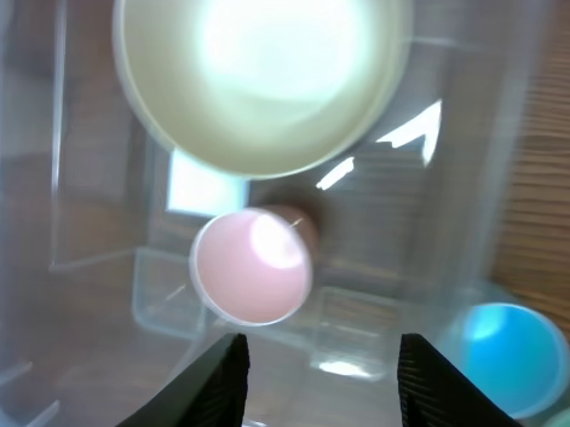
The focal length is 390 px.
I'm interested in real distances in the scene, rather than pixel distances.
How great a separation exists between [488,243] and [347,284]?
4.64 inches

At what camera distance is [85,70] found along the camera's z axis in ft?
1.184

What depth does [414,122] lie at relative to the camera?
0.976 ft

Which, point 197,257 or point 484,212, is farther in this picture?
point 484,212

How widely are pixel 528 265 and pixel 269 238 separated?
0.207m

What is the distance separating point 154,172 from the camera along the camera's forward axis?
1.177 ft

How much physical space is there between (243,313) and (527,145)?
0.240 meters

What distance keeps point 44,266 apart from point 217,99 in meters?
0.260

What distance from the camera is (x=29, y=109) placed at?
359 millimetres

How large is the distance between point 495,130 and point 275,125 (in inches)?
6.54

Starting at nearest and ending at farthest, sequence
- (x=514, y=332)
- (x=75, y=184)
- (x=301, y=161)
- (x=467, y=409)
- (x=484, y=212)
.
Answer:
1. (x=467, y=409)
2. (x=301, y=161)
3. (x=514, y=332)
4. (x=484, y=212)
5. (x=75, y=184)

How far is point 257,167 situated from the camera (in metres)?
0.242

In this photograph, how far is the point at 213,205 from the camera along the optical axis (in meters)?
0.346

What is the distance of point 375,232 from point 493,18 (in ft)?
0.596

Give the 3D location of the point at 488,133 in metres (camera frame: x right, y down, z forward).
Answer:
(0.155, -0.061, 0.286)

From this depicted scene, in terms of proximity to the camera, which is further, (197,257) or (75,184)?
(75,184)

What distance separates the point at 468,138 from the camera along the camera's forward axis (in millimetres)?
290

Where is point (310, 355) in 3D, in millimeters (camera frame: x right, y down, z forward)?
(23, 126, 349)

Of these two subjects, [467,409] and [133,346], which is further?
[133,346]

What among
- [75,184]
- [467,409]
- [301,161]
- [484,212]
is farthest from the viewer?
[75,184]

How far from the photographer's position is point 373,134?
1.005ft

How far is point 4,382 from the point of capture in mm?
264

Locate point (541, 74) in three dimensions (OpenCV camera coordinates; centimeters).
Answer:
(18.8, -10.2, 27.1)
